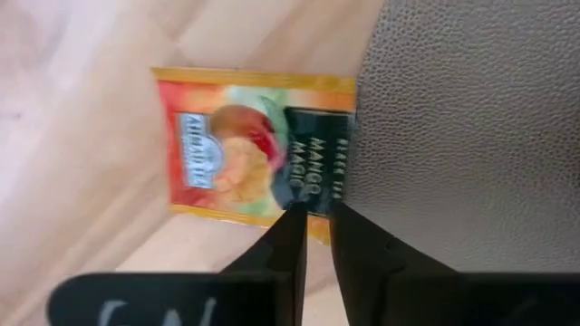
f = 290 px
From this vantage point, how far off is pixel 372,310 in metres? 0.066 metres
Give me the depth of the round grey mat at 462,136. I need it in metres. 0.094 metres
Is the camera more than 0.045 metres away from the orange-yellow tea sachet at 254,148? yep
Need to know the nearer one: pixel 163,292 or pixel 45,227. pixel 163,292
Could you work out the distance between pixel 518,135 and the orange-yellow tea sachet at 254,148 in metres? 0.087 metres
